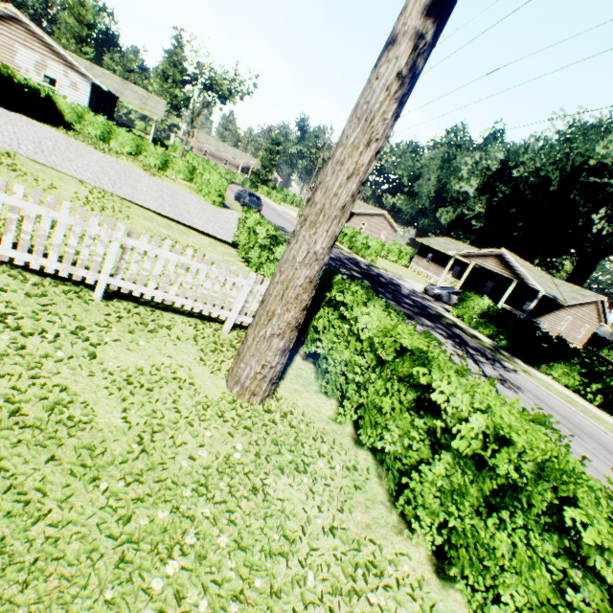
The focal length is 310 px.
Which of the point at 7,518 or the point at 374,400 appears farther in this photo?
the point at 374,400

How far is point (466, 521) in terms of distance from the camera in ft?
11.3

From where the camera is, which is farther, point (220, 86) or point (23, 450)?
point (220, 86)

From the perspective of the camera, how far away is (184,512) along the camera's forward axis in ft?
10.2

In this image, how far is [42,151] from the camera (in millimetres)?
11930

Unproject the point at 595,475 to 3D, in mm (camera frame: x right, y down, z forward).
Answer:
(7722, 4520, 8195)

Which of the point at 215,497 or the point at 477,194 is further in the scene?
the point at 477,194

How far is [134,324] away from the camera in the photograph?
18.2ft

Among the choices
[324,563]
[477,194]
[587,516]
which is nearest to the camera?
[587,516]

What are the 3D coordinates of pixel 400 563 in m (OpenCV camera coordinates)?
(1.13, 3.08, 3.67)

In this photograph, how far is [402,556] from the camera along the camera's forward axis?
148 inches

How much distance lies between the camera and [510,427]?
128 inches

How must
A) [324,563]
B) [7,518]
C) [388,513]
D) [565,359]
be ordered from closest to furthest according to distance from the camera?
[7,518], [324,563], [388,513], [565,359]

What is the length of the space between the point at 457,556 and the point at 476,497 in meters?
0.81

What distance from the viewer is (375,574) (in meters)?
3.39

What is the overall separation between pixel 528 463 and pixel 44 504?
4.60 meters

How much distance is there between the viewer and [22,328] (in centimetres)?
412

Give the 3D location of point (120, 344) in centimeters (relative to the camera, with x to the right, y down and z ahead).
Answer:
(-297, 60, 489)

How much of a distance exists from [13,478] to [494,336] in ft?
76.1

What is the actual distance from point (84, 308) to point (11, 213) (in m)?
1.68

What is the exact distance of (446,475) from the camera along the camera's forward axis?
3.96 meters

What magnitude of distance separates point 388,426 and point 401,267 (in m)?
43.4

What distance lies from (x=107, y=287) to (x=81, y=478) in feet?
13.5
